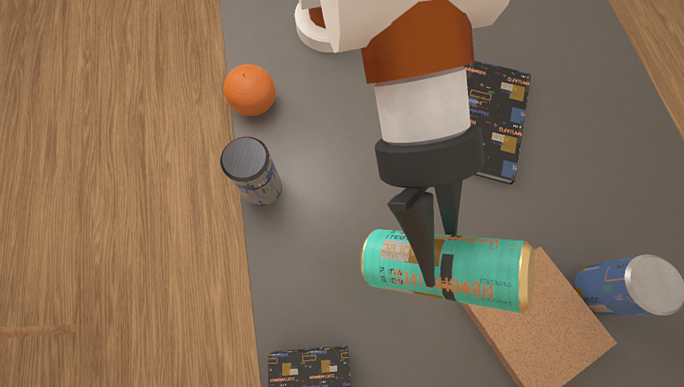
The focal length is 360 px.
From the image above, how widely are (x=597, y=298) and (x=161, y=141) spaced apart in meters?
1.491

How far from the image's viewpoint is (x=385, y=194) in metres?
0.599

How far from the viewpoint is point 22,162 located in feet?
4.707

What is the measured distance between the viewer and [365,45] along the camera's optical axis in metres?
0.235

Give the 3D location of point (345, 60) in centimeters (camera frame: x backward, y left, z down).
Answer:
(-68.2, -0.7, -25.0)

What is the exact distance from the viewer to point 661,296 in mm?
444

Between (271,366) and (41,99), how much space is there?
1.688 m

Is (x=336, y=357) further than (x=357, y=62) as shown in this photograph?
No

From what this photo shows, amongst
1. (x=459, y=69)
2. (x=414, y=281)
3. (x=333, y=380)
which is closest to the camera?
(x=459, y=69)

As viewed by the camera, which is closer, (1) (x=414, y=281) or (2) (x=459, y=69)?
(2) (x=459, y=69)

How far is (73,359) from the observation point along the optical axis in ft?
3.979

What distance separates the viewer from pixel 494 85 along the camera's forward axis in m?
0.647

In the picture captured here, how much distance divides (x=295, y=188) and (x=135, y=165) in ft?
3.665

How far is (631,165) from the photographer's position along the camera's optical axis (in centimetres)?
61.8

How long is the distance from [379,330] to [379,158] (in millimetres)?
352

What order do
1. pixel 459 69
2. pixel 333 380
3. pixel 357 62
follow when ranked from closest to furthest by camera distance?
pixel 459 69 < pixel 333 380 < pixel 357 62

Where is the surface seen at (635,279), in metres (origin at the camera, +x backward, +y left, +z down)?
(-0.450, -0.363, 0.106)

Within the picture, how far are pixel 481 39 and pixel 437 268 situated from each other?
58.0cm

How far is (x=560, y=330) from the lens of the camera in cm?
51.0

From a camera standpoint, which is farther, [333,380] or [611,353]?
[611,353]

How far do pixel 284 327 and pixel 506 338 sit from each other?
31.4 centimetres

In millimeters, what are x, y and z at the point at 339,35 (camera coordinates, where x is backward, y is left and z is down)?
(-218, 2, -95)

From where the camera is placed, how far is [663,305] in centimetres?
44.1
